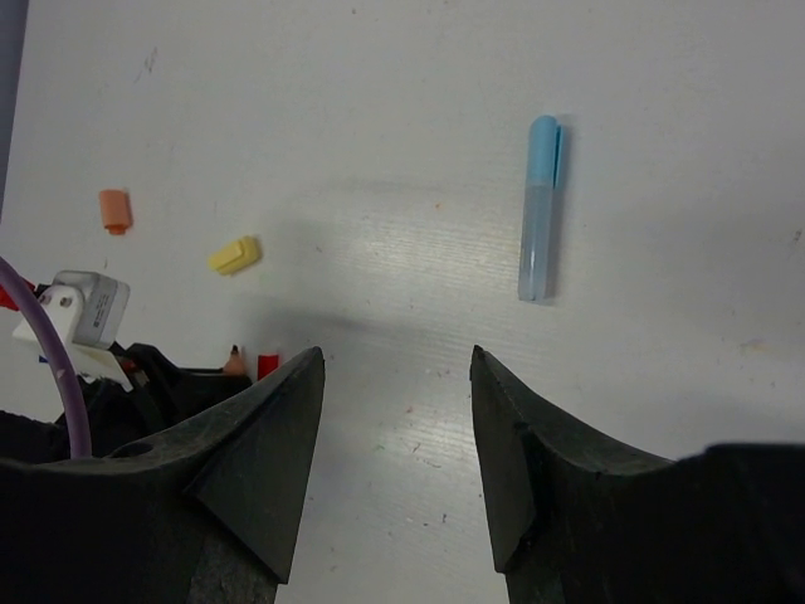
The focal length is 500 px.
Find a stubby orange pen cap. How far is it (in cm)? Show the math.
Location: (116, 210)
Edge pixels: (112, 190), (119, 234)
Apparent size = √((119 − 112)² + (234 − 190)²) = 45 px
Real size ≈ 4.4 cm
Depth = focal length × real size / apparent size = 500 × 4.4 / 45 = 48.9 cm
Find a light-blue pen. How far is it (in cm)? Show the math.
Location: (546, 135)
Edge pixels: (533, 301), (548, 116)
Apparent size = √((548 − 533)² + (301 − 116)²) = 186 px
Real size ≈ 11.7 cm
Depth = focal length × real size / apparent size = 500 × 11.7 / 186 = 31.5 cm
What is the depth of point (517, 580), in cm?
8.5
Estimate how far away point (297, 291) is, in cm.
41.2
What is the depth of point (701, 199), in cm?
28.7
